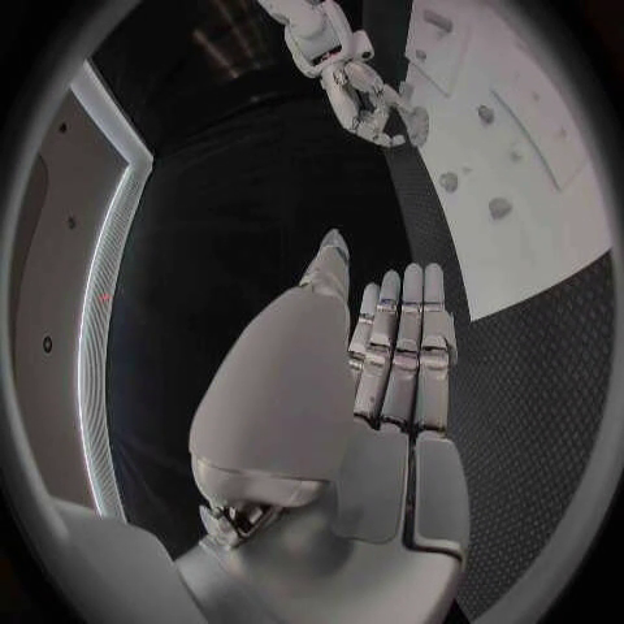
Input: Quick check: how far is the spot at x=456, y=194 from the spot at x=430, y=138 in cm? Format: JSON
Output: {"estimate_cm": 9}
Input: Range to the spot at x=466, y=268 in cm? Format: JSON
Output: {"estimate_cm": 19}
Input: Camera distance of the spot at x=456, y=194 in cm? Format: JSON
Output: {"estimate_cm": 18}
